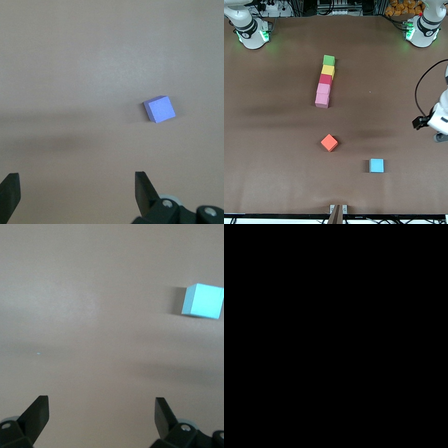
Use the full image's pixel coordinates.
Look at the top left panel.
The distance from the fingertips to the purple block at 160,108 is 17 in.
